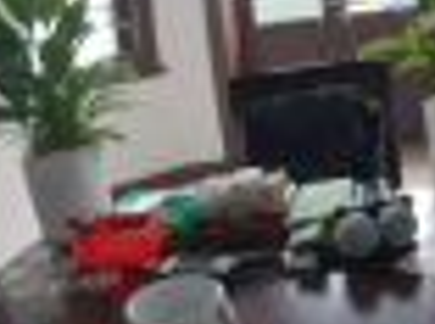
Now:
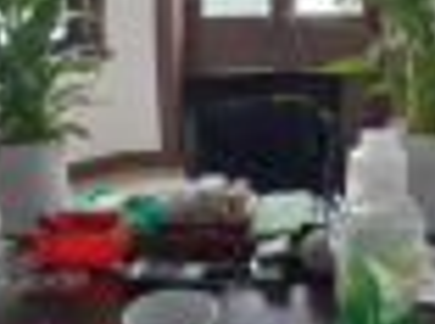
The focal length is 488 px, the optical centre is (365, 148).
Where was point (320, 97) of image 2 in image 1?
[365, 86]
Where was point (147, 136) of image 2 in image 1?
[210, 146]
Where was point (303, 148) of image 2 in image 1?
[353, 138]
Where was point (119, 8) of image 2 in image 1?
[170, 23]
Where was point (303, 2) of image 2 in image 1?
[355, 1]
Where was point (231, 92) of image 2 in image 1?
[276, 89]
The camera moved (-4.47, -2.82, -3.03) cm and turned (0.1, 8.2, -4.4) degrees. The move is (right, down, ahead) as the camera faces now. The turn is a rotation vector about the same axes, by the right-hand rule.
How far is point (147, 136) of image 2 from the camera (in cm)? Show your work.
Match in image 1: (210, 146)
Lens distortion: too large to triangulate
Estimated depth ≈ 347.0 cm
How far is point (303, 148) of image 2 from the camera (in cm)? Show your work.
Match in image 1: (353, 138)
Lens distortion: small
Corrected for the turn = (353, 138) rotated by (-0.1, -8.2, 4.4) degrees = (283, 135)
Parallax in x = 283 - 303 = -20 px
Pixels from centre = 283 - 365 = -82 px
Depth = (focal length × move right - pixels from centre × move ahead) / parallax = (488 × (-4.47) - (-82) × (-3.03)) / (-20) = (-2181.36 - 248.46) / (-20) = -2429.82 / (-20) = 121.5 cm
